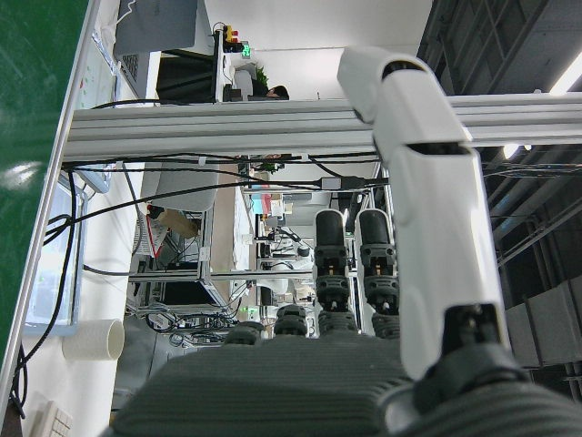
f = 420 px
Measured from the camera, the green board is 33 cm away.
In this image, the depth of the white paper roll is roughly 84 cm.
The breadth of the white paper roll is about 8 cm.
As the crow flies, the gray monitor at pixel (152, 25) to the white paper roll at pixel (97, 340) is 82 cm.
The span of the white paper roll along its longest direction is 12 cm.
